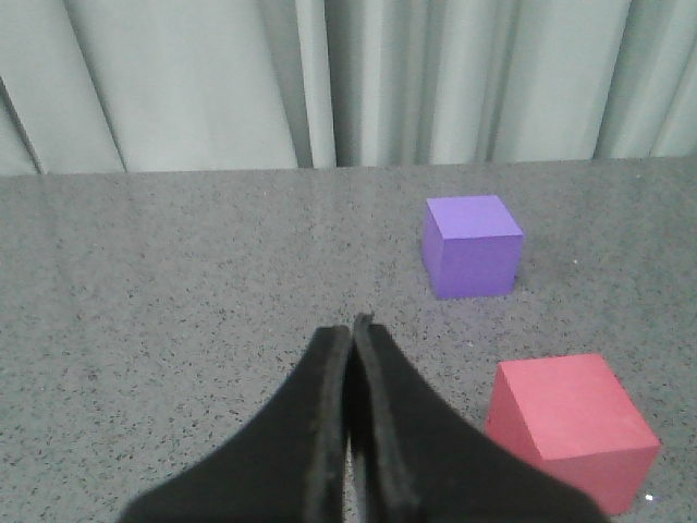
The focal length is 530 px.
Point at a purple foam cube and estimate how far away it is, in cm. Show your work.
Pixel: (473, 236)
Opposite edges: (470, 196), (475, 296)
Size in pixels = √((475 − 470)² + (296 − 196)²) = 100 px
Physical size ≈ 8.2 cm
Distance = focal length × physical size / size in pixels = 530 × 8.2 / 100 = 43.5 cm
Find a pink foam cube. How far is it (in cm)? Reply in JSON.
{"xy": [562, 413], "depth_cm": 26.7}
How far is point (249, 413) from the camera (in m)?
0.340
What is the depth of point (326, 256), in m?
0.477
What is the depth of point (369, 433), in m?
0.083
